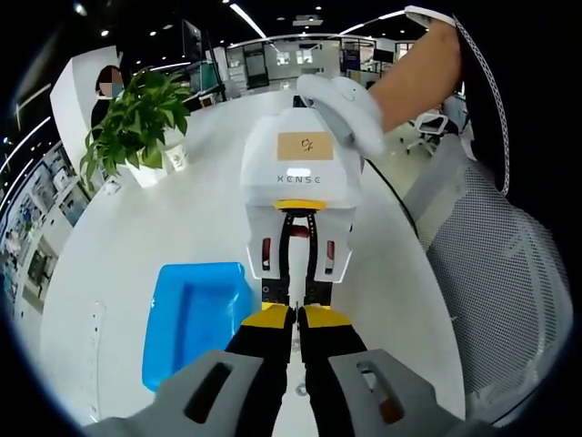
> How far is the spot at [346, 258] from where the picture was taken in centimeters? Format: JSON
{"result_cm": 14.7}
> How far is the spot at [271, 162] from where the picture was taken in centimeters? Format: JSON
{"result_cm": 8.4}
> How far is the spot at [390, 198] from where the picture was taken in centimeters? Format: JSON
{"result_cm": 32.6}
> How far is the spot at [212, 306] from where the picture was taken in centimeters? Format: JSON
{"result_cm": 21.7}
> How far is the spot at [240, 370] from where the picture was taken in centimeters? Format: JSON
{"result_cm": 4.6}
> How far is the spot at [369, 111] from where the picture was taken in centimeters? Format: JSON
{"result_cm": 7.7}
